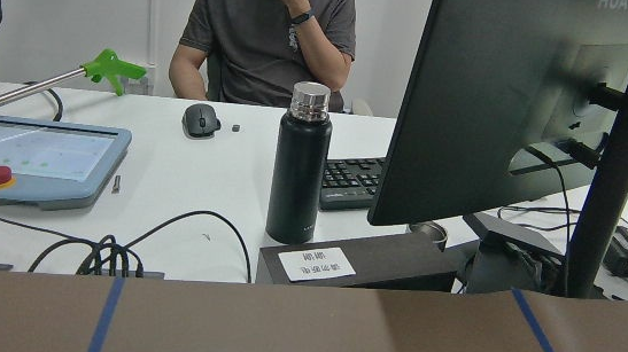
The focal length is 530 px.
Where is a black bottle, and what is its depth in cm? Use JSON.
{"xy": [304, 134], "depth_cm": 68.2}
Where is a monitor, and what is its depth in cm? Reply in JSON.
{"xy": [539, 29], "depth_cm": 53.7}
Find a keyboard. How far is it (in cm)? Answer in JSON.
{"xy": [350, 180], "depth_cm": 89.8}
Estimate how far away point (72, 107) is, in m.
1.054
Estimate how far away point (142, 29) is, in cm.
231.3
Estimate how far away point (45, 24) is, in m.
2.262
